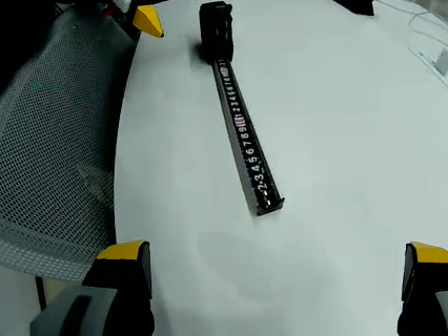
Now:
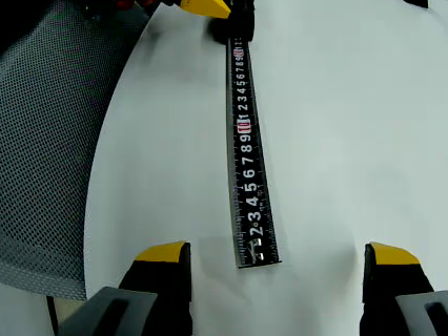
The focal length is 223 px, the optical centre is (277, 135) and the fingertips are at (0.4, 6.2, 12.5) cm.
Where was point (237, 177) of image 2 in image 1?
[248, 173]
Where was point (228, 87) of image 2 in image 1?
[223, 99]
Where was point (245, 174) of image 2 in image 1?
[254, 169]
